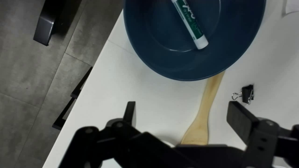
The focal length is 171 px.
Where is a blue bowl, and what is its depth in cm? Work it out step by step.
Pixel: (238, 44)
Opposite edges: (129, 40), (252, 40)
Span in the image = 252 - 129 = 123 px
Physical span ≈ 15.8 cm
Depth = focal length * physical span / span in the image = 171 * 15.8 / 123 = 22.0 cm
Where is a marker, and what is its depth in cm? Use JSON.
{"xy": [190, 23], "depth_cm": 25.5}
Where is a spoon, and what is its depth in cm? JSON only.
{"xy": [207, 105], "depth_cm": 34.4}
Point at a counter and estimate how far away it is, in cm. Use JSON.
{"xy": [161, 98], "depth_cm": 32.7}
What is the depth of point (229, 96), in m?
0.342
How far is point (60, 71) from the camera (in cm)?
111.6
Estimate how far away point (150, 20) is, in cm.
26.3
